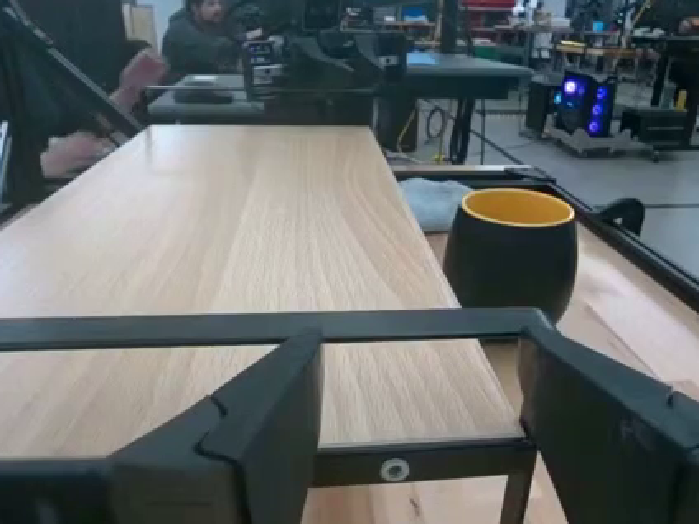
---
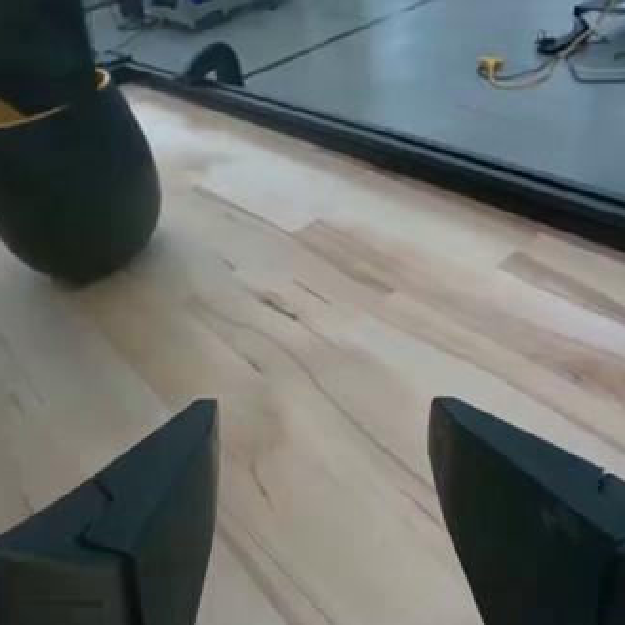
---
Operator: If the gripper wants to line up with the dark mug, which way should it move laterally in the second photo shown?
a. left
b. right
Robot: a. left
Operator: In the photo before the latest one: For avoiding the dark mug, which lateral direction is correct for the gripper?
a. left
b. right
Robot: a. left
